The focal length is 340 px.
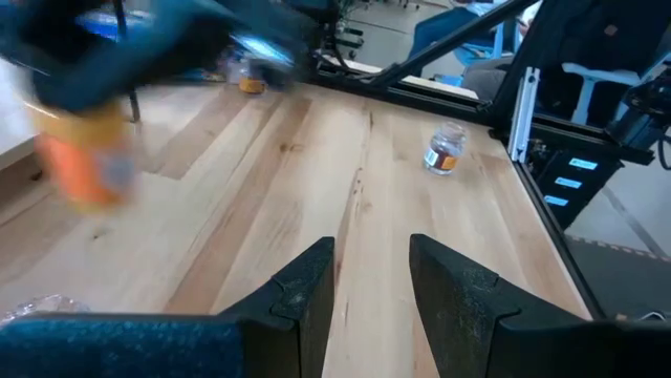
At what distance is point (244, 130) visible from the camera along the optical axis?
0.436 m

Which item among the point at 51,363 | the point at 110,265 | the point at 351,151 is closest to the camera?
the point at 51,363

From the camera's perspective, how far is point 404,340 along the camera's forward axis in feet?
0.825

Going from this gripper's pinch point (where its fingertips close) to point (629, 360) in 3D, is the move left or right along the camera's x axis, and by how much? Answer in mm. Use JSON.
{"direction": "right", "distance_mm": 20}

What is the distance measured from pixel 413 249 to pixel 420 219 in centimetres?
27.4

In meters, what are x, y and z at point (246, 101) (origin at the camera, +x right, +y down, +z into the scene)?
(-0.134, -0.133, 0.500)

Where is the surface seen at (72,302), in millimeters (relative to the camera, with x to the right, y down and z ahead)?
(-177, 74, 223)

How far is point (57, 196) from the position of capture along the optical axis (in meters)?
0.293

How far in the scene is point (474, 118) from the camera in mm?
600

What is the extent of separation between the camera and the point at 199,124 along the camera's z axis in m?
0.429

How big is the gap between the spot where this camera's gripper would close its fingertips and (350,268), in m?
0.192

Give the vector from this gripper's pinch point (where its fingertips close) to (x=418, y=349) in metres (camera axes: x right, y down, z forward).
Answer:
(0.049, 0.097, 0.139)

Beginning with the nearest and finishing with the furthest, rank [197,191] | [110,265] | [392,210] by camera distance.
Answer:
[110,265] → [197,191] → [392,210]

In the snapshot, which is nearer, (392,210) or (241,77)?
(392,210)

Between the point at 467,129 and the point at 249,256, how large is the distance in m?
0.444

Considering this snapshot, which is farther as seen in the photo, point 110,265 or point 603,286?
point 603,286

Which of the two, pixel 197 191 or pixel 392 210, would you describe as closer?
pixel 197 191

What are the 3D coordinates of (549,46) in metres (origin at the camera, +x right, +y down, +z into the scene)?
(0.327, -0.223, 0.517)

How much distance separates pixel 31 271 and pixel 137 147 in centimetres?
16.8

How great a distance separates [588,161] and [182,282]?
0.676 m

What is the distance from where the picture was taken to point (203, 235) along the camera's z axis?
29.1cm

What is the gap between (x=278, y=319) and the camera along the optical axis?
57 millimetres

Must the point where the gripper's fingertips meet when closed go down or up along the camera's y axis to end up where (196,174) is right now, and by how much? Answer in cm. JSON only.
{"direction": "up", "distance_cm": 3.6}

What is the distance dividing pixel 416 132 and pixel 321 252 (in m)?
0.471

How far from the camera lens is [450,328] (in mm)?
76

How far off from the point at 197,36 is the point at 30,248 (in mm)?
218

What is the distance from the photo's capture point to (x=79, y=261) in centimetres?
24.9
